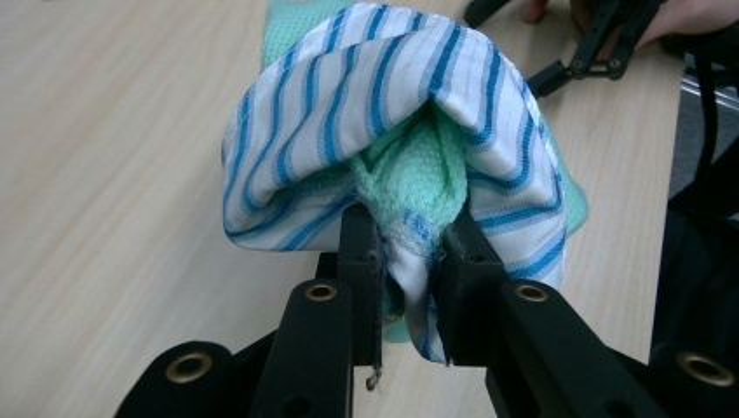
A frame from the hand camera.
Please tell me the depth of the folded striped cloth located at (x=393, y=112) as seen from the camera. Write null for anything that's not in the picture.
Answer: 8.2cm
